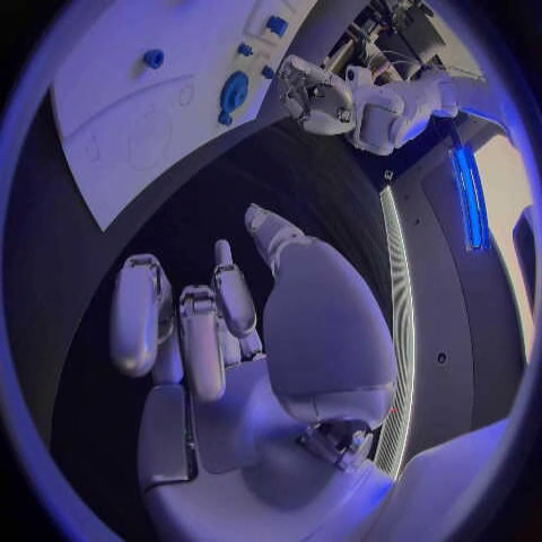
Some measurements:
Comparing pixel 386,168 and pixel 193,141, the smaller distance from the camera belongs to pixel 193,141.
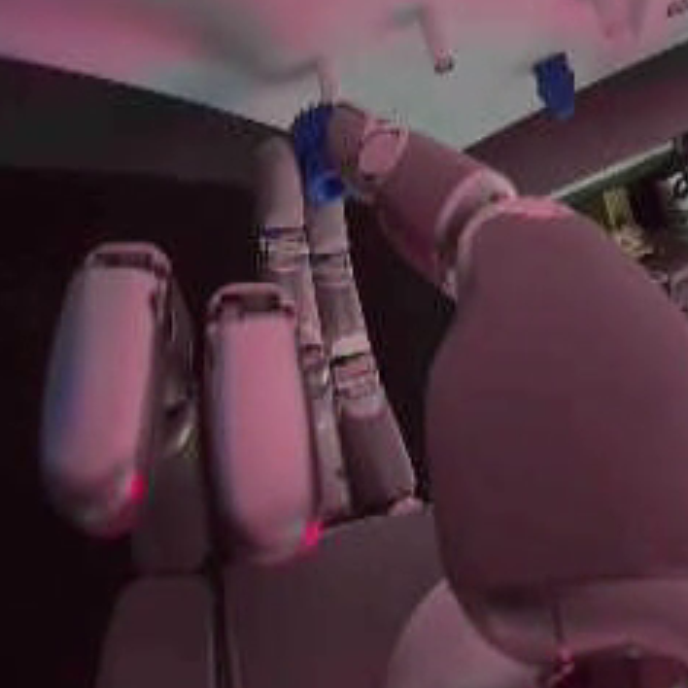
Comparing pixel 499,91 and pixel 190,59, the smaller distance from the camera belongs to pixel 190,59.
